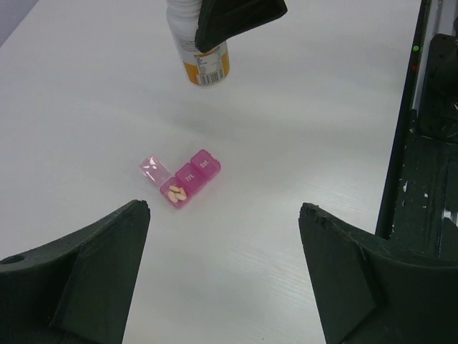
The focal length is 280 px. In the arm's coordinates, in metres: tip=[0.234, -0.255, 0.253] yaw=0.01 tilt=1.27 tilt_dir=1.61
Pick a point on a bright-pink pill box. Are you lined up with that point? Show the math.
Bright-pink pill box: at (180, 188)
Where the gripper would land if lowered vertically: (238, 256)
Error right in the image ≈ -0.077 m
Error up in the image ≈ 0.089 m
Image right, in the arm's axes = (cos(yaw), sin(yaw)) = (cos(0.01), sin(0.01)) = (1.000, 0.010)
Image up, in the arm's axes = (-sin(yaw), cos(yaw)) = (-0.010, 1.000)
Move = error right × image right + error up × image up = -0.077 × (1.000, 0.010) + 0.089 × (-0.010, 1.000) = (-0.078, 0.088) m
Goal = tip + move = (0.234, -0.255) + (-0.078, 0.088) = (0.156, -0.167) m
Length of the move = √((-0.078)² + 0.088²) = 0.118 m
Lined up (within 0.02 m)? 0.118 ≥ 0.02, so no
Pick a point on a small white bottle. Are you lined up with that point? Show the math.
Small white bottle: at (207, 69)
Where the gripper would land if lowered vertically: (238, 256)
Error right in the image ≈ -0.022 m
Error up in the image ≈ 0.161 m
Image right, in the arm's axes = (cos(yaw), sin(yaw)) = (cos(0.01), sin(0.01)) = (1.000, 0.010)
Image up, in the arm's axes = (-sin(yaw), cos(yaw)) = (-0.010, 1.000)
Move = error right × image right + error up × image up = -0.022 × (1.000, 0.010) + 0.161 × (-0.010, 1.000) = (-0.024, 0.161) m
Goal = tip + move = (0.234, -0.255) + (-0.024, 0.161) = (0.210, -0.094) m
Length of the move = √((-0.024)² + 0.161²) = 0.163 m
Lined up (within 0.02 m)? 0.163 ≥ 0.02, so no
